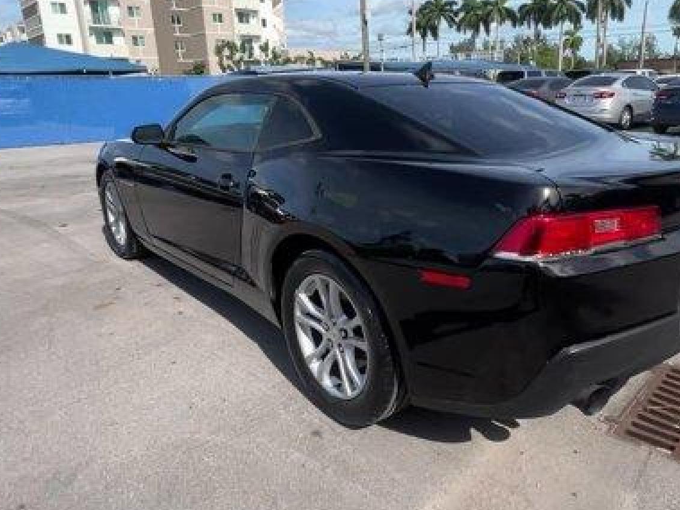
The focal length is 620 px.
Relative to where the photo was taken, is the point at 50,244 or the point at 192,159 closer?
the point at 192,159

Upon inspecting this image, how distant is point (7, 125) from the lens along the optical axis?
1648 centimetres

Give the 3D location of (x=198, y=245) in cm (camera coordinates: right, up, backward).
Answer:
(-83, 6, -383)

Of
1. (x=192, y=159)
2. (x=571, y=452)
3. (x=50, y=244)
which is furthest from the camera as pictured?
(x=50, y=244)

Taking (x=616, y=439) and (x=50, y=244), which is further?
(x=50, y=244)

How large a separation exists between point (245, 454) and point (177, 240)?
1.88m

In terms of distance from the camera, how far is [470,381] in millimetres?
2160

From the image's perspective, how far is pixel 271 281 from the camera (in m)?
3.09

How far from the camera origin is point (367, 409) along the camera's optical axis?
258 centimetres

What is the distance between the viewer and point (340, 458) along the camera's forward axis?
255 centimetres

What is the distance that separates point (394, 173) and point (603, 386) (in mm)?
1121

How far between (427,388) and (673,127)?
14601 mm

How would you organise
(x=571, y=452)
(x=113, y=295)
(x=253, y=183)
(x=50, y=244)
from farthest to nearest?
(x=50, y=244)
(x=113, y=295)
(x=253, y=183)
(x=571, y=452)

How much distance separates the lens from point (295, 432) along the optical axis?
2760mm

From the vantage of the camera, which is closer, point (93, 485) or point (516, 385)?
point (516, 385)

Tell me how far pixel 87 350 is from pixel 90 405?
0.69m

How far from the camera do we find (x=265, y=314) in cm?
325

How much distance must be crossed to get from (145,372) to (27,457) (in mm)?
770

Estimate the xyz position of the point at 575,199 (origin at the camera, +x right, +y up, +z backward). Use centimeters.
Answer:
(77, 18, -197)

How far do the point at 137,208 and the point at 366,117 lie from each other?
101 inches

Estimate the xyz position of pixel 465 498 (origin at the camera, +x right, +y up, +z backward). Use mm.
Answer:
(464, -895, -2274)

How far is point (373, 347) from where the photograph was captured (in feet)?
8.07

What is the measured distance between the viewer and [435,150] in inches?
97.1
